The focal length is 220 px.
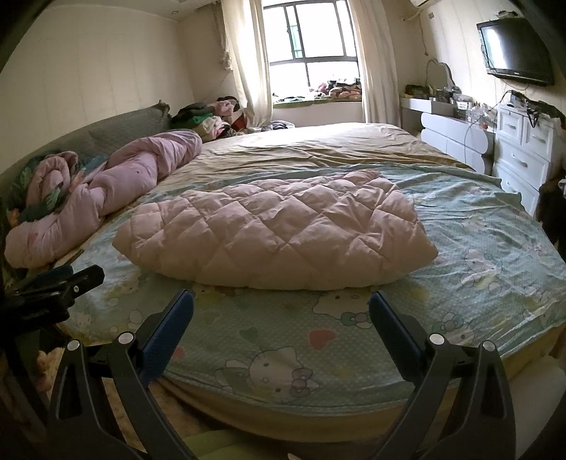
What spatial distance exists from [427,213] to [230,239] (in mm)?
428

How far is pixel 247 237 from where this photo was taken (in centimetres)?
31.1

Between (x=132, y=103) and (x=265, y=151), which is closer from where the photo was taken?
(x=265, y=151)

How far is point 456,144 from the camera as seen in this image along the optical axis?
1.280 meters

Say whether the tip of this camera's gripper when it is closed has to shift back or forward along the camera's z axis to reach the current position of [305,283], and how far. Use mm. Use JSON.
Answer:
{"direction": "forward", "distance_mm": 165}

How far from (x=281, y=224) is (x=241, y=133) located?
243.0 centimetres

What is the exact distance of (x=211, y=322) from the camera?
291 millimetres

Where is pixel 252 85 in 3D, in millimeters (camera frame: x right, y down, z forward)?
(-378, -1907, 2328)

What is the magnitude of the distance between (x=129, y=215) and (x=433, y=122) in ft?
8.396

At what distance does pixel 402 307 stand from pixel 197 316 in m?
0.303

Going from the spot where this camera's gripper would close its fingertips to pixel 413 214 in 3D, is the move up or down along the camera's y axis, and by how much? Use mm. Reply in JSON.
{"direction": "up", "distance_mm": 64}

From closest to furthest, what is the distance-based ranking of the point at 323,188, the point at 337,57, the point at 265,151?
the point at 323,188 < the point at 265,151 < the point at 337,57

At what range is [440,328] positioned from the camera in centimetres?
20.7

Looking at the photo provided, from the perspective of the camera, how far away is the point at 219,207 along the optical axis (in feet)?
1.242

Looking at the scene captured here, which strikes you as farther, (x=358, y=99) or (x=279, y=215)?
(x=358, y=99)

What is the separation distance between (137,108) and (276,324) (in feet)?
8.386

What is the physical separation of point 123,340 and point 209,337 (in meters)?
0.243

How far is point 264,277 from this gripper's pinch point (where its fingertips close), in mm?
176

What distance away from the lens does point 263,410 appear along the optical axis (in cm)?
19.2

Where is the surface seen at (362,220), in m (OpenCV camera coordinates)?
(0.124, -0.018, 0.318)

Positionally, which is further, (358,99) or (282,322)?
(358,99)

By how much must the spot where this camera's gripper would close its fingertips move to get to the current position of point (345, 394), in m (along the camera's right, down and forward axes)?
(0.071, 0.146, 0.058)

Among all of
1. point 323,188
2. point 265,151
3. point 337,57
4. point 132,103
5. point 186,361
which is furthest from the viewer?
point 337,57

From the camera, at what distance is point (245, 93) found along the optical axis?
94.74 inches

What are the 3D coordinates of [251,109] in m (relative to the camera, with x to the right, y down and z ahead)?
(-0.389, -1.596, 2.493)

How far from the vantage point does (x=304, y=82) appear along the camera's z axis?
2885 mm

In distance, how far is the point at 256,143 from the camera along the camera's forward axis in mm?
1395
